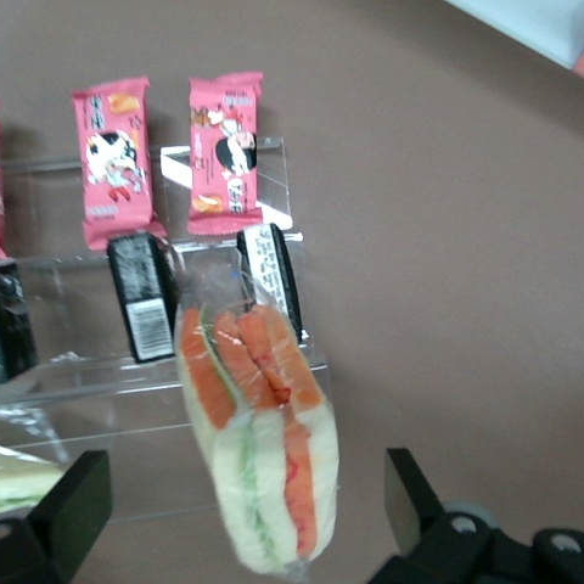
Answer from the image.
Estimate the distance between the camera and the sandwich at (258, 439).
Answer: Approx. 16.2 centimetres
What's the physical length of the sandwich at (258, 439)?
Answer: Approx. 20.5 centimetres
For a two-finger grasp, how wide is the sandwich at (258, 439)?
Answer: Approx. 5.2 centimetres
